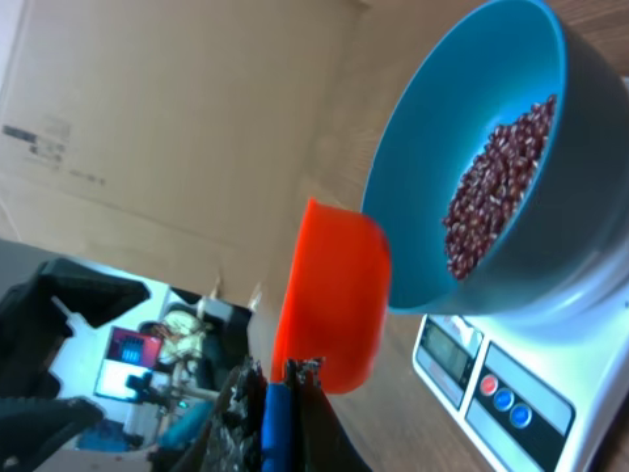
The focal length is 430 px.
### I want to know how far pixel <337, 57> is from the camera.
approximately 95.4 centimeters

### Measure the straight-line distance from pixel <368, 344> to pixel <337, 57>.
approximately 93.2 centimeters

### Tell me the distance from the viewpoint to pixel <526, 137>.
approximately 25.5 centimeters

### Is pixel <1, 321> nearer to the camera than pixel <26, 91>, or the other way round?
pixel <1, 321>

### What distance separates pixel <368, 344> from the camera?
approximately 12.9 centimeters

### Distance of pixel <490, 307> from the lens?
approximately 20.2 centimeters

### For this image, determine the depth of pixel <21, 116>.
approximately 86.8 centimeters

